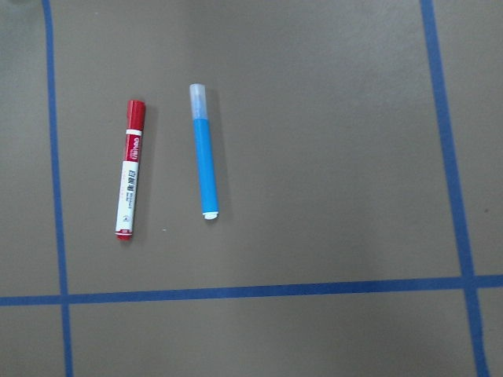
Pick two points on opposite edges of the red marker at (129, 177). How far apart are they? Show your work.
Physical size ≈ 14.3 cm
Opposite edges: (123, 239), (137, 100)
Apparent size = √((137 - 123)² + (239 - 100)²) = 140 px
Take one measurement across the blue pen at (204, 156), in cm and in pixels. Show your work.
Physical size ≈ 13.5 cm
Opposite edges: (197, 83), (211, 219)
Apparent size = √((211 - 197)² + (219 - 83)²) = 137 px
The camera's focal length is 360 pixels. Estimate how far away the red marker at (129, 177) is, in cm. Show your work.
Distance = focal length × physical size / apparent size = 360 × 14.3 / 140 = 36.8 cm
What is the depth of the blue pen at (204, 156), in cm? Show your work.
Distance = focal length × physical size / apparent size = 360 × 13.5 / 137 = 35.5 cm
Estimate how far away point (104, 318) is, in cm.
37.8
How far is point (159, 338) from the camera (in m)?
0.36
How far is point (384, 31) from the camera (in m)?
0.33
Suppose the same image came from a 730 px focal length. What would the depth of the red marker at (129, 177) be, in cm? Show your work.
Distance = focal length × physical size / apparent size = 730 × 14.3 / 140 = 74.6 cm
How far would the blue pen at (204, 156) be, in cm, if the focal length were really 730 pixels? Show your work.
Distance = focal length × physical size / apparent size = 730 × 13.5 / 137 = 71.9 cm
